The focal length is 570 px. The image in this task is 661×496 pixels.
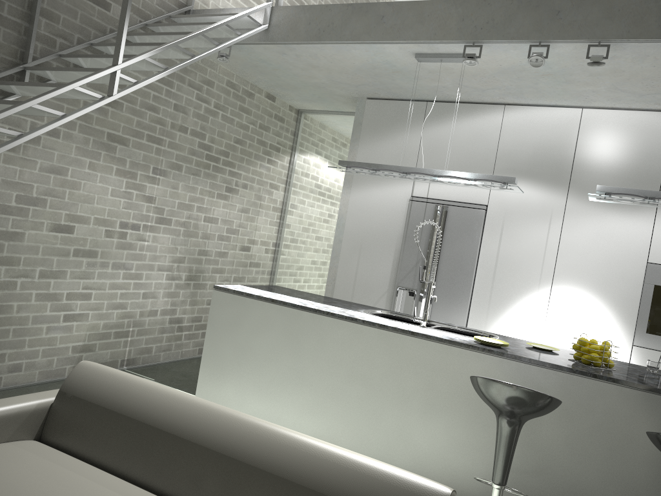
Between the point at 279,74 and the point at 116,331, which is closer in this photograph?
the point at 116,331

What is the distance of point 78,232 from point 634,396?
400 centimetres

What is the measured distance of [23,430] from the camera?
2.48 meters

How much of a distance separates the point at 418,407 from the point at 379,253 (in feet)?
7.92

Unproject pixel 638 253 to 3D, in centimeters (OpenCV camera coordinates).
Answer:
(257, 5, 479)

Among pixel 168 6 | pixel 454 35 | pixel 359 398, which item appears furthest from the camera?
pixel 168 6

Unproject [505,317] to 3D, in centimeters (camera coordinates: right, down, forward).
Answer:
(160, 63, 522)

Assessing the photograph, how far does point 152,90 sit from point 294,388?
2849mm

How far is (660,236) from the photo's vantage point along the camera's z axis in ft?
15.5

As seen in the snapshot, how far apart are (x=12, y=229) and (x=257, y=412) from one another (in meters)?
2.15

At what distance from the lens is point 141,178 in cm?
500

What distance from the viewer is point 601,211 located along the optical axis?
493 centimetres

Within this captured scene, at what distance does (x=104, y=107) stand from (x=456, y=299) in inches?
137

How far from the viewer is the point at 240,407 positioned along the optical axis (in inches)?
164

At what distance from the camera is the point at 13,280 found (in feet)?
13.4

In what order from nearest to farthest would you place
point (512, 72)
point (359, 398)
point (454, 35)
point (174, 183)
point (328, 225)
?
point (359, 398) → point (454, 35) → point (512, 72) → point (174, 183) → point (328, 225)

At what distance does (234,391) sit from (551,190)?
3237 millimetres

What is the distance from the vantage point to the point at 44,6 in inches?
156

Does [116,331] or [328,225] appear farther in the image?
[328,225]

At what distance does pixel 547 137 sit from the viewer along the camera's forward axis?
516 centimetres

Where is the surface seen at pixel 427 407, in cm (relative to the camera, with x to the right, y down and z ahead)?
(60, 99, 357)

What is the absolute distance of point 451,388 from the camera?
3.51m

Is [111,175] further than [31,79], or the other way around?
[111,175]
